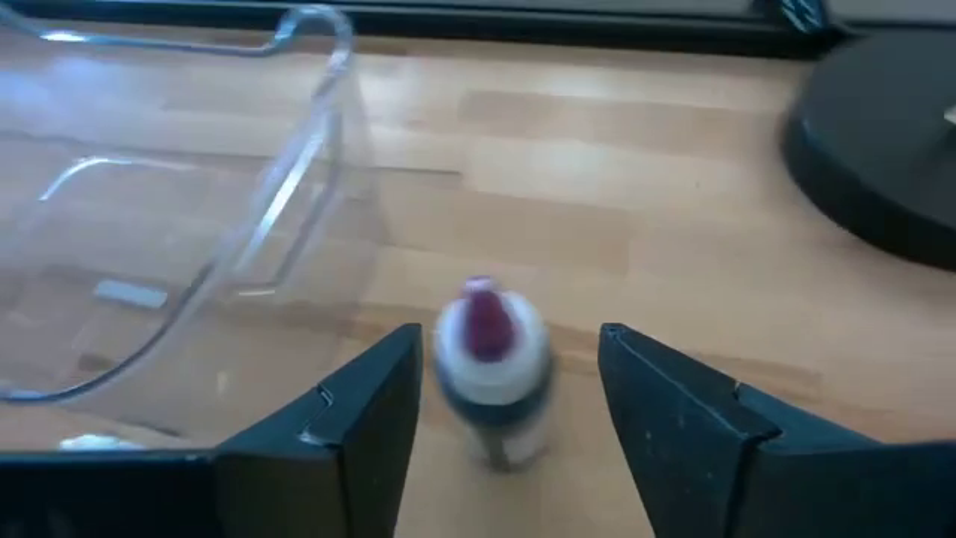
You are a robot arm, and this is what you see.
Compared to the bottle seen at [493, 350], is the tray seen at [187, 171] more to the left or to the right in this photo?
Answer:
left
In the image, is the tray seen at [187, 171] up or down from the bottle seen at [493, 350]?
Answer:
up
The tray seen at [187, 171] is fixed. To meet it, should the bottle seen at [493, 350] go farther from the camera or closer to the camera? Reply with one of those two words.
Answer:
farther
